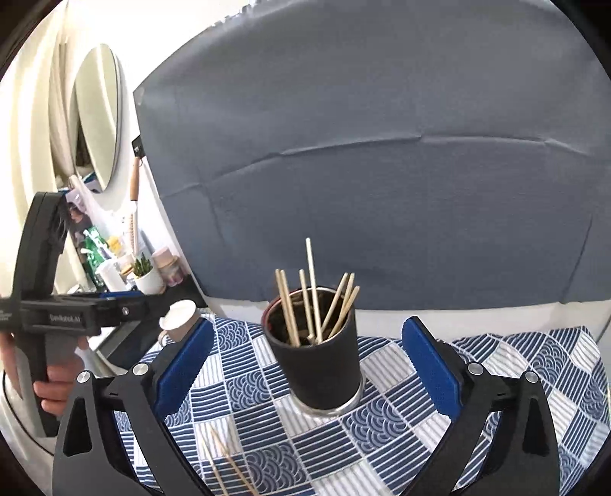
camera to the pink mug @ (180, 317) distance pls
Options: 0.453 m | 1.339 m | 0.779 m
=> 0.453 m
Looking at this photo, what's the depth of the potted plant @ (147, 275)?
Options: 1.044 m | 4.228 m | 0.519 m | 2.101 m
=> 0.519 m
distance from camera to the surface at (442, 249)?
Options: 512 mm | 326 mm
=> 326 mm
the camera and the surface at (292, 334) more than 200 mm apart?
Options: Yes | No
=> Yes
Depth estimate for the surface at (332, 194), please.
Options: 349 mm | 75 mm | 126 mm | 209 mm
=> 349 mm
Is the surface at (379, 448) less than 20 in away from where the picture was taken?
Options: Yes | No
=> Yes
